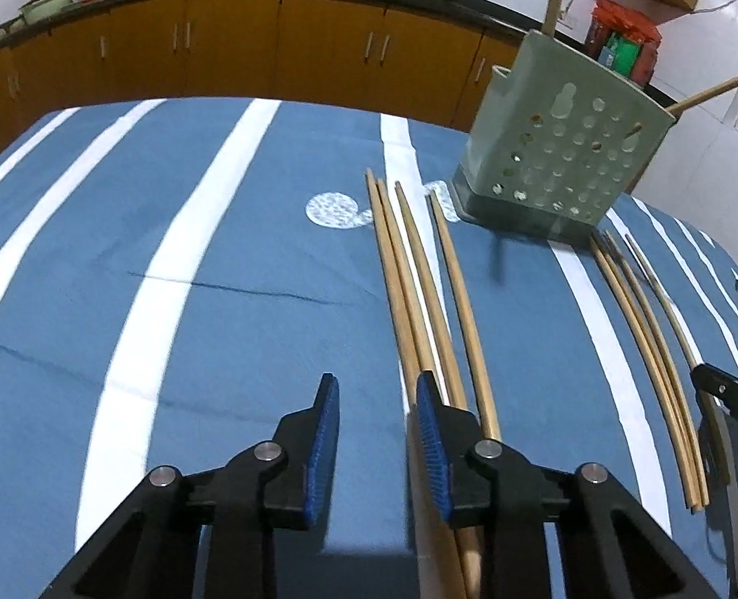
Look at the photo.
Operator: Is the distance from the camera to the blue striped tablecloth located at (207, 265) smaller than the distance from the camera to the point at (592, 266)?
Robot: Yes.
Operator: From this vantage point, how far off is the point at (265, 337)?
Robot: 6.2 in.
Operator: how far is it the blue striped tablecloth located at (207, 265) to the point at (592, 266)
Robot: 11.3 in.
Operator: Tell me if the point at (570, 191) is farther away than the point at (514, 480).
Robot: Yes.
